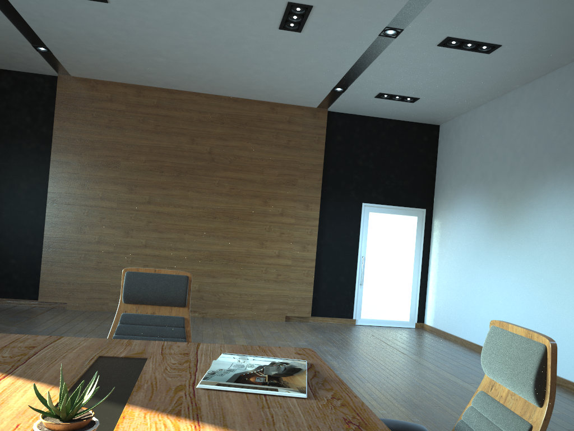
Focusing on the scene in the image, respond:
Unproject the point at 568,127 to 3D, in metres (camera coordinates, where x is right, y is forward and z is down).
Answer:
(3.27, 5.77, -1.29)

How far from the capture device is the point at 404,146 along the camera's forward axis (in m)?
8.96

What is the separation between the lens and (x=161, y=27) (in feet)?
19.0

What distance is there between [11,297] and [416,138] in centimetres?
734

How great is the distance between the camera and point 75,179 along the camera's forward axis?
26.1ft

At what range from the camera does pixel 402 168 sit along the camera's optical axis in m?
8.94

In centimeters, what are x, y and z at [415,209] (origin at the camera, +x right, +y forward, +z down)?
(232, 897, -53)

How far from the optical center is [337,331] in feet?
25.9

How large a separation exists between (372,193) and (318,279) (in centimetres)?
181

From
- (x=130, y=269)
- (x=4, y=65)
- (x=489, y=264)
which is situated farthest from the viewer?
(x=4, y=65)

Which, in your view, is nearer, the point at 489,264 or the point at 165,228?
the point at 489,264

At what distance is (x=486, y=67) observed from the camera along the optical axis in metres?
6.17

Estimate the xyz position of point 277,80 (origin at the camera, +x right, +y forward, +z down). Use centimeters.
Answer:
(-14, 732, -233)

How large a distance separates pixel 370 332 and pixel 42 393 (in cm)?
697

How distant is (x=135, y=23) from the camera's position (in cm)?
571

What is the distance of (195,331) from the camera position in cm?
694

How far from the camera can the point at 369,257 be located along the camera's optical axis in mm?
8879

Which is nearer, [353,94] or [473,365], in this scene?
[473,365]

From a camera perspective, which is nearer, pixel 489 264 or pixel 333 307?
pixel 489 264

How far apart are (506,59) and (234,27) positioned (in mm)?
3214

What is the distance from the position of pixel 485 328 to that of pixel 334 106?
168 inches

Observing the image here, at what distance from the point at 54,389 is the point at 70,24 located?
557 cm

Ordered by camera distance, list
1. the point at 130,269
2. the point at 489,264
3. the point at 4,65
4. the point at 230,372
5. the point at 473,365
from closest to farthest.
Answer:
1. the point at 230,372
2. the point at 130,269
3. the point at 473,365
4. the point at 489,264
5. the point at 4,65
